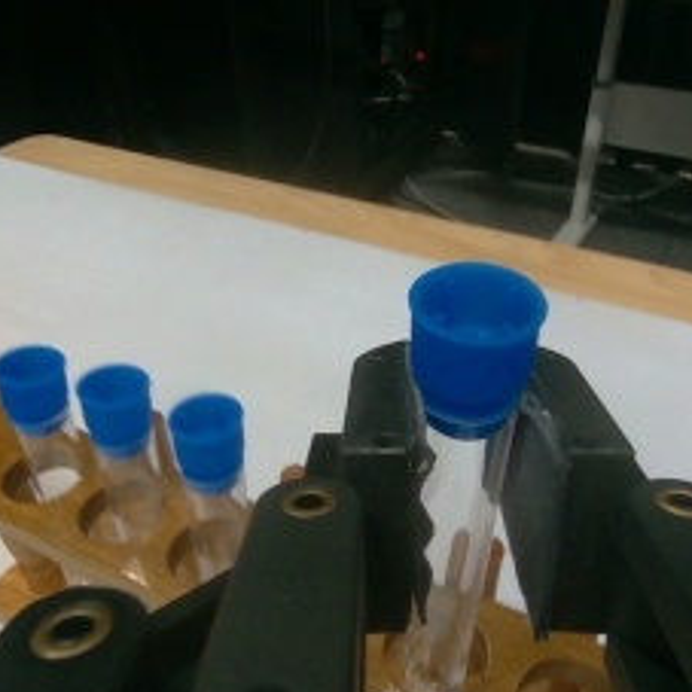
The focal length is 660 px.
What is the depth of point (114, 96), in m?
1.536
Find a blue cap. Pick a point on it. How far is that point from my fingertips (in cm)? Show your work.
Where the fingertips would meet: pixel (443, 415), depth ≈ 11.2 cm
Blue cap: pixel (477, 300), depth ≈ 7.4 cm
Forward = object depth − fingertip depth = 7.4 − 11.2 = -3.8 cm
Right of the fingertips ≈ 0.1 cm
Down from the fingertips ≈ -1.6 cm
Total distance = √(forward² + right² + down²) = √((-3.8)² + 0.1² + (-1.6)²) = 4.1 cm
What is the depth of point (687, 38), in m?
1.631
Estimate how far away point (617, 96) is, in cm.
156.5
